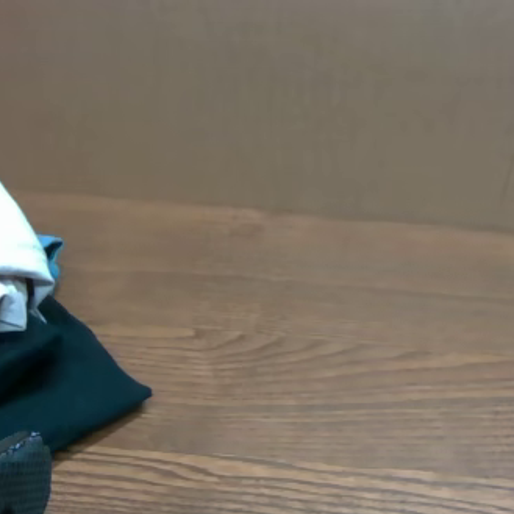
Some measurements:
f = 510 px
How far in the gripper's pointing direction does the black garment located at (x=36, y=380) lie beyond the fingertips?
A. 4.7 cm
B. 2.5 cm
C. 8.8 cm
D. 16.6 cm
D
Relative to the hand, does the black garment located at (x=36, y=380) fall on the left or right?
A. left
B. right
A
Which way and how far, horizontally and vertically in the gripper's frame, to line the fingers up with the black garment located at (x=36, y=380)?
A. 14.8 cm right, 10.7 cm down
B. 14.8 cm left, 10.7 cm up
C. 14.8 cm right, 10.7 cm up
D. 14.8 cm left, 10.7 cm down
D
